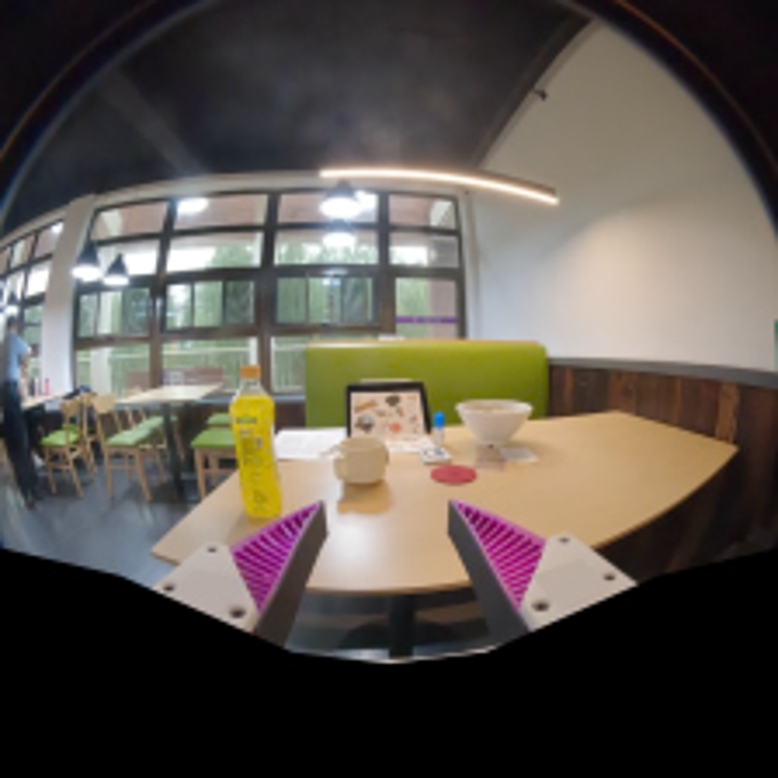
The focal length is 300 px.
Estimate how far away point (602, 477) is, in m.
0.463
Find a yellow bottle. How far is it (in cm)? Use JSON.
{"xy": [255, 446], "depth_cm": 38.6}
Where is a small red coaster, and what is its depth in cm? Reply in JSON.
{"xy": [453, 470], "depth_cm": 58.3}
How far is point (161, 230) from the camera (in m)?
2.437
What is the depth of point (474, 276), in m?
3.286
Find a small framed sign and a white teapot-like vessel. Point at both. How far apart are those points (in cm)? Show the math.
Small framed sign: at (390, 408), depth ~ 92.5 cm
White teapot-like vessel: at (362, 456), depth ~ 51.1 cm
Offset across the image ~ 7.3 cm
Depth offset = 92.5 - 51.1 = 41.4 cm
Total distance = sqrt(offset across the image**2 + depth offset**2) = sqrt(7.3**2 + 41.4**2) = 42.0 cm
